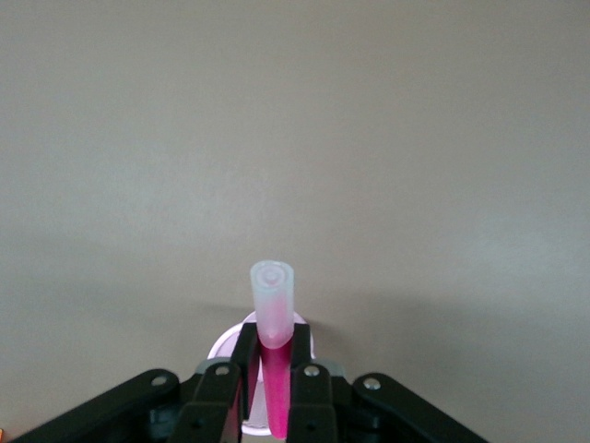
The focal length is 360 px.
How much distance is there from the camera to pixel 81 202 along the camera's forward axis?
40.0 cm

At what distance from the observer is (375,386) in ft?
0.357

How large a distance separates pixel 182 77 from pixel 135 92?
5.6cm

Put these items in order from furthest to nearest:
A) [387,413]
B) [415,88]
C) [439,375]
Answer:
[415,88] → [439,375] → [387,413]

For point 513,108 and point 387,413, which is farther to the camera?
point 513,108

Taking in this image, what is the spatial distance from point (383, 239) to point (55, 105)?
403 millimetres

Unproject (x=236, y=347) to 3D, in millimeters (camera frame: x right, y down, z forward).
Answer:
(-24, 48, 139)

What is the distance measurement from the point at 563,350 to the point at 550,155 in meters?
0.205

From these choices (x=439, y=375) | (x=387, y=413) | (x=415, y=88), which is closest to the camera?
(x=387, y=413)

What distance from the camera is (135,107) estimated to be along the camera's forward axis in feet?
1.331

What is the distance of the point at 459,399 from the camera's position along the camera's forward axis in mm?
367

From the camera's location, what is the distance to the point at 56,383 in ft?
1.263

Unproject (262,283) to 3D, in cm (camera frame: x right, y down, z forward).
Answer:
(-1.3, 2.1, 13.0)

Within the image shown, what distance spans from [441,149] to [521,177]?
3.56 inches

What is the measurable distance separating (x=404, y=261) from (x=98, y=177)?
1.155 feet

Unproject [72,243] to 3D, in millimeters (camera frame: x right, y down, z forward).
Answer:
(-252, 20, 397)

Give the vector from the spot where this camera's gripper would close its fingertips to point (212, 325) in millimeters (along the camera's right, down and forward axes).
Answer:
(-81, 45, 219)

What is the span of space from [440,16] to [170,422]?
461mm

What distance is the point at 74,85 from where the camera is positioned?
411 millimetres

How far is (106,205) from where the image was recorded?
39.8 cm

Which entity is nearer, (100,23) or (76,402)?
(76,402)

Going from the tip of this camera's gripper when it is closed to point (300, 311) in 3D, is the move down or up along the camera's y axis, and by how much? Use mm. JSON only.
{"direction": "down", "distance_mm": 29}

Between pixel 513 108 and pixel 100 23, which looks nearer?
pixel 513 108

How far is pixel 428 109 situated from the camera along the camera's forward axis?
39.2 cm

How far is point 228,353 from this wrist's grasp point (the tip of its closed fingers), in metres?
0.115

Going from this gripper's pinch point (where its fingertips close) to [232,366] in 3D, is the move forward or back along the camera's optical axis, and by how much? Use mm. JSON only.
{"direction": "back", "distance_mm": 43}

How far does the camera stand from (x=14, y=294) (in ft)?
1.293
